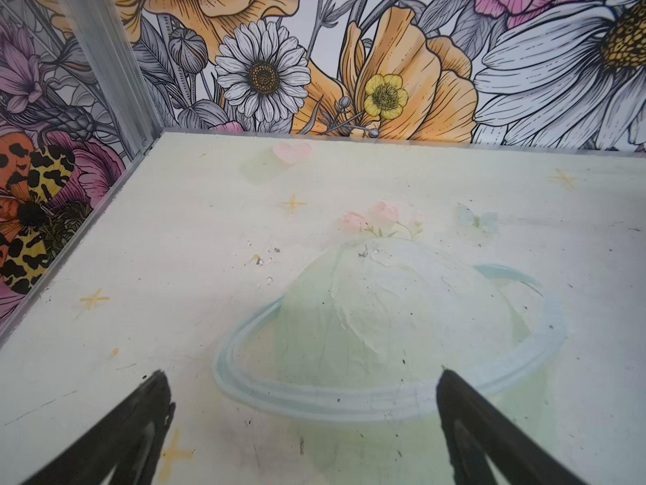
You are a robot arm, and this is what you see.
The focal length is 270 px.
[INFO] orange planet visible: No
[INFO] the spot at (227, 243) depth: 272 millimeters
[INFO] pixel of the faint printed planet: (383, 327)
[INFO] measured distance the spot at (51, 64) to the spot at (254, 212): 272 millimeters
